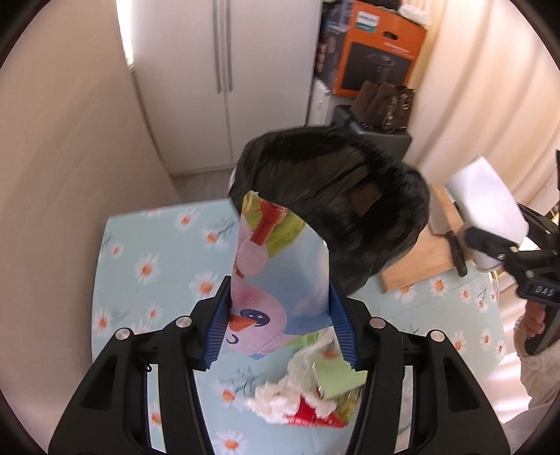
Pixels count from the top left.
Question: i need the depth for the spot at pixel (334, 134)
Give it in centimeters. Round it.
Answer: 33

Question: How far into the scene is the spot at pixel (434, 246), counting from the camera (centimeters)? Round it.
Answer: 41

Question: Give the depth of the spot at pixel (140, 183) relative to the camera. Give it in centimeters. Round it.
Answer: 67

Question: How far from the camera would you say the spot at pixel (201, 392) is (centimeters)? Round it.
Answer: 25

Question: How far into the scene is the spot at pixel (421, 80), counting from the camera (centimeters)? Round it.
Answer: 71

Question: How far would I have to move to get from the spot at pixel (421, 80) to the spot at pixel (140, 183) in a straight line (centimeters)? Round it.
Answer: 136

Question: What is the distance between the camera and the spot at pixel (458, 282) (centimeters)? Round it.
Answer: 38

